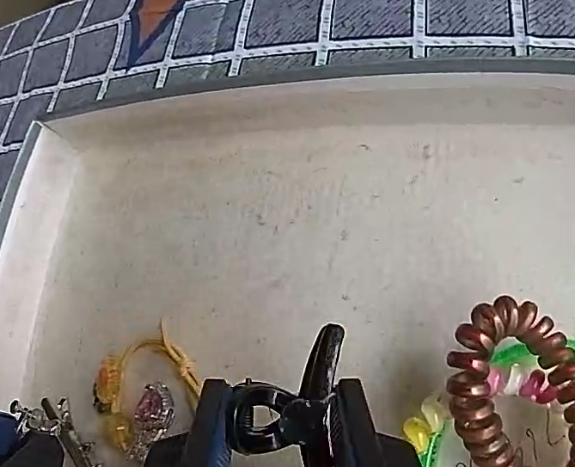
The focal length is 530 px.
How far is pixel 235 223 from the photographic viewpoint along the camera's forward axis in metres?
0.21

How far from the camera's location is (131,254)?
22.4 cm

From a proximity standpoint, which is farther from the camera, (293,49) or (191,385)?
(293,49)

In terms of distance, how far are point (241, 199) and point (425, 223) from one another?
0.07 meters

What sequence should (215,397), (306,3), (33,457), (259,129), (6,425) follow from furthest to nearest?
(306,3) → (259,129) → (6,425) → (33,457) → (215,397)

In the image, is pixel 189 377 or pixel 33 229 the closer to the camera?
pixel 189 377

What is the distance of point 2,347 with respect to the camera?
0.22 meters

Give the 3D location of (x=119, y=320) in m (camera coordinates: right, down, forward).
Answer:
(-0.071, 0.036, 0.214)

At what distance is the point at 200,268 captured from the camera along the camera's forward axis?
0.21 m

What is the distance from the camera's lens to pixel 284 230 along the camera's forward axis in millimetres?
199

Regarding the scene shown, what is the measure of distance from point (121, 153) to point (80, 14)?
0.14 m

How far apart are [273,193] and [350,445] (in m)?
0.13

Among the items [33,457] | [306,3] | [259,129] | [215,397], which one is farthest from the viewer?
[306,3]

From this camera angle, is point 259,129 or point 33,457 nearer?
point 33,457

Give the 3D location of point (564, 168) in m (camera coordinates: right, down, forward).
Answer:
(0.097, -0.024, 0.167)

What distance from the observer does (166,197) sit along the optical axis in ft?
0.75

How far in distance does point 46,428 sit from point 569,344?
20.7cm

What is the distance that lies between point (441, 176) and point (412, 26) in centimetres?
7.6

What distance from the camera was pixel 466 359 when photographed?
4.88 inches

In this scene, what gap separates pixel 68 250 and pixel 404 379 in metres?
0.17

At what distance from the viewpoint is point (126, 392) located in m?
0.19

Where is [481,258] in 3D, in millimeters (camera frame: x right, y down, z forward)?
(64, 8, 168)

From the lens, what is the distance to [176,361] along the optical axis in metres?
0.18
